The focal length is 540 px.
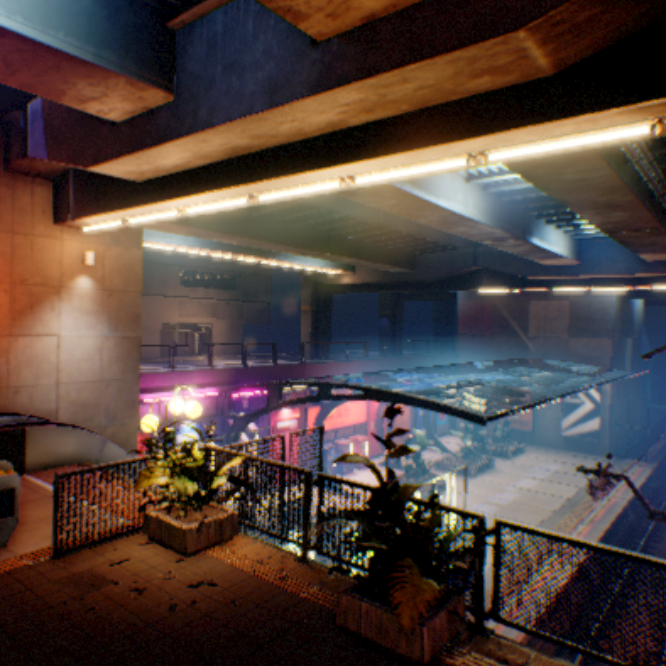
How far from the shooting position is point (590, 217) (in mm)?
21513

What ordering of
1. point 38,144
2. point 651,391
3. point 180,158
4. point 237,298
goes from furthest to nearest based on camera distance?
point 651,391, point 237,298, point 38,144, point 180,158

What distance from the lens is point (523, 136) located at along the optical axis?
26.7ft

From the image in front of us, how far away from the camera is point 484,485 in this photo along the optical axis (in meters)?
34.4

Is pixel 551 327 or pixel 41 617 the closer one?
pixel 41 617

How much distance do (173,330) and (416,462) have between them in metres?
28.0

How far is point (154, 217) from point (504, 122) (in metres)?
9.17

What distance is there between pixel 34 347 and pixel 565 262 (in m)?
31.8

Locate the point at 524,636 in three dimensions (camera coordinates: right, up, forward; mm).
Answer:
(5976, -9680, 18304)

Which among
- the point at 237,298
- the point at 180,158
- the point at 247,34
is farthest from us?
the point at 237,298

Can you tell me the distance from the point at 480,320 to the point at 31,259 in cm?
4155

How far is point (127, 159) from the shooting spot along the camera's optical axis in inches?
437

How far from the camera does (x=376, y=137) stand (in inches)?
360

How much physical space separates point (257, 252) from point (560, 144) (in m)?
29.1

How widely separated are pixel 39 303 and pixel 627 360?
5023 cm

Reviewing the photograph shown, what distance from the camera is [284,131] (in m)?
9.51

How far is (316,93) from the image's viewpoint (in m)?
8.03

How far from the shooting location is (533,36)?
6628 millimetres

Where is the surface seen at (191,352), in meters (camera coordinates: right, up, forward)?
(-14.79, -1.96, 54.43)

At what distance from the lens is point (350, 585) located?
625 centimetres

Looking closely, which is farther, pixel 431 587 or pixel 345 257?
pixel 345 257

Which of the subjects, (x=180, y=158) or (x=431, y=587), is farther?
(x=180, y=158)

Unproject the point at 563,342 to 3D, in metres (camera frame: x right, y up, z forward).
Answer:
(18.30, -0.70, 46.58)
